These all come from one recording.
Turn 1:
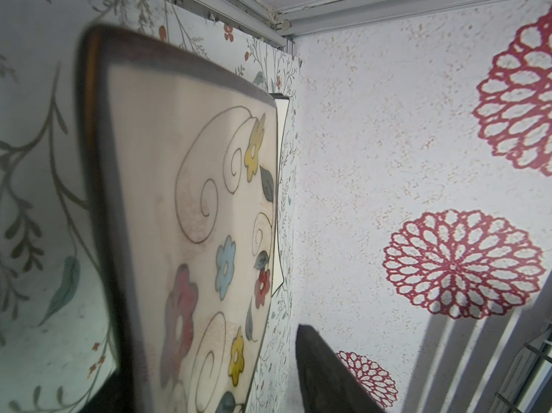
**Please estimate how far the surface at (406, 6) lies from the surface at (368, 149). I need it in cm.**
19

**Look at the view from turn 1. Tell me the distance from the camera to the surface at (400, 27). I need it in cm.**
39

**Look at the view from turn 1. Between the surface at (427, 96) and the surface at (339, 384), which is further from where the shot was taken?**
surface at (427, 96)

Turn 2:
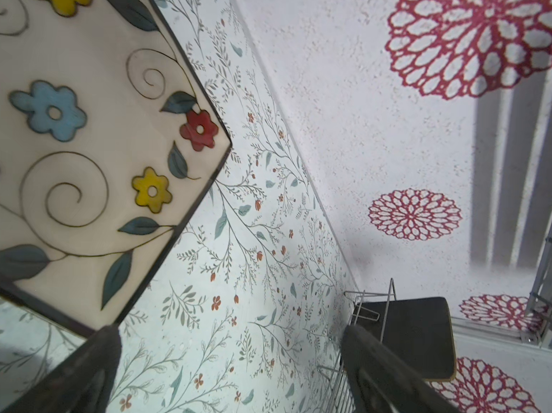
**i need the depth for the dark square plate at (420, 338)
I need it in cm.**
53

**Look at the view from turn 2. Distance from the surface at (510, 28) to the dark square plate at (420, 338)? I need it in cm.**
48

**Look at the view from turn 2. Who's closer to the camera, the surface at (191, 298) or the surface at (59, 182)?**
surface at (59, 182)

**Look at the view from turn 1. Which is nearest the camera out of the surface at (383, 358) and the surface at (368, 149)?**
surface at (368, 149)

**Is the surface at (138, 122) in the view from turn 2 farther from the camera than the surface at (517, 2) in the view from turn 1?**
no

